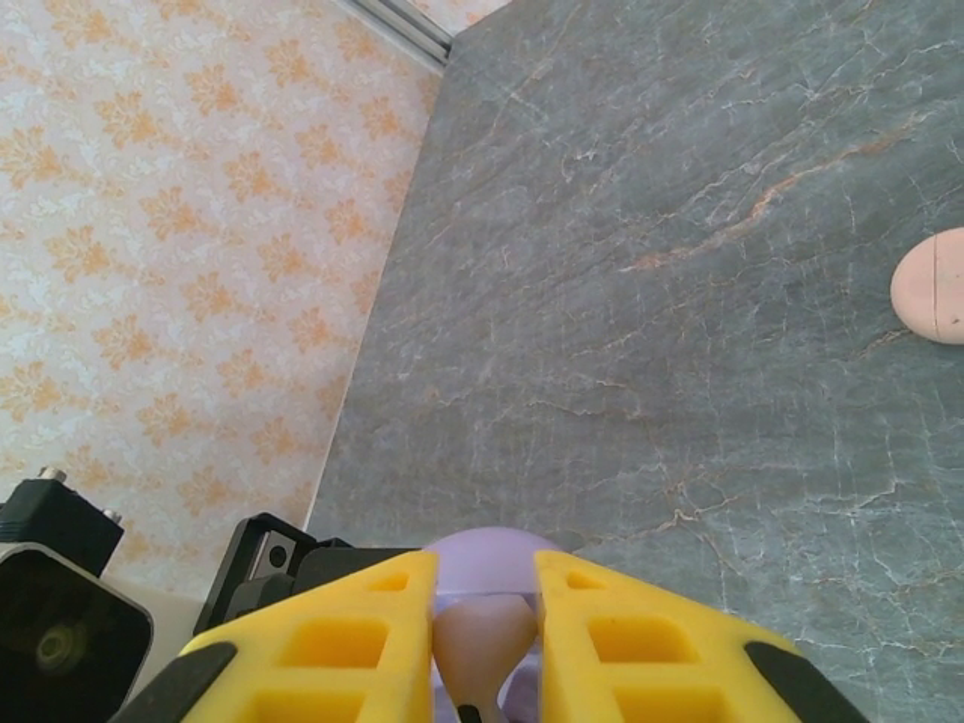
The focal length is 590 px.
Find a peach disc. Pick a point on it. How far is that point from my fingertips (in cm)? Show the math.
Where the fingertips would meet: pixel (490, 578), depth: about 9.3 cm
Peach disc: pixel (934, 288), depth: about 24.1 cm
Ahead = object depth - fingertip depth = 24.1 - 9.3 = 14.8 cm
Right of the fingertips: about 18.4 cm
Down from the fingertips: about -6.3 cm
Straight-line distance = sqrt(ahead^2 + right^2 + down^2) = sqrt(14.8^2 + 18.4^2 + (-6.3)^2) = 24.4 cm
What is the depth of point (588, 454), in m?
0.38
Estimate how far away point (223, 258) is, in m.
0.66
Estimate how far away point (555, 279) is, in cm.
45.4
